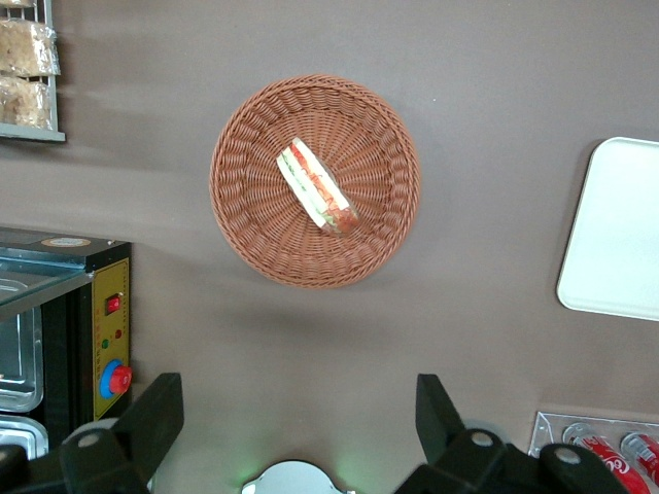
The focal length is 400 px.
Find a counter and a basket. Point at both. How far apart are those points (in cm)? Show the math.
Counter: at (494, 82), depth ~ 57.2 cm
Basket: at (258, 237), depth ~ 60.5 cm
Offset across the image ~ 41.0 cm
Depth offset = 60.5 - 57.2 = 3.3 cm
Straight-line distance = sqrt(offset across the image**2 + depth offset**2) = sqrt(41.0**2 + 3.3**2) = 41.1 cm
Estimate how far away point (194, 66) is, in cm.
57.8
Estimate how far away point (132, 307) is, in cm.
65.6
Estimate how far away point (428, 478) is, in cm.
8.3
